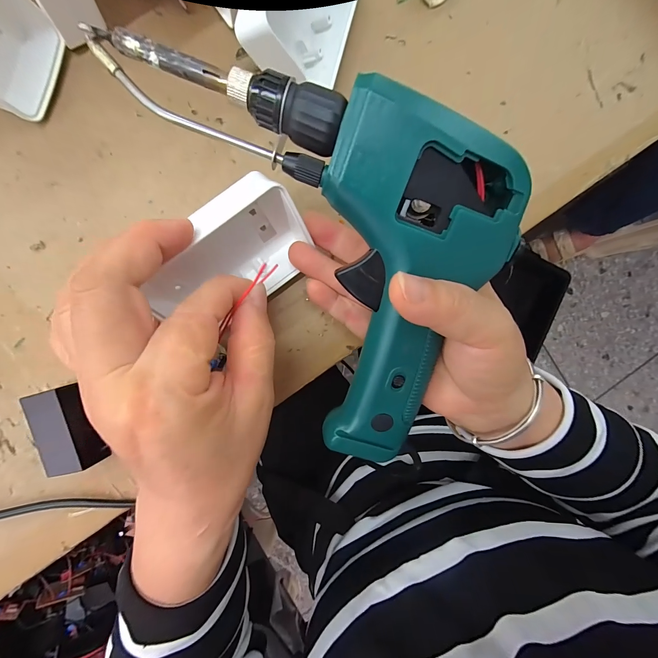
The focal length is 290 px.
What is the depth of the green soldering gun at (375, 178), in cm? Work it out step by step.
Opposite edges: (123, 28), (384, 462)
True size ≈ 25.3 cm
Size in the image = √((384 - 123)² + (462 - 28)²) = 506 px
Depth = focal length × true size / size in the image = 290 × 25.3 / 506 = 14.5 cm
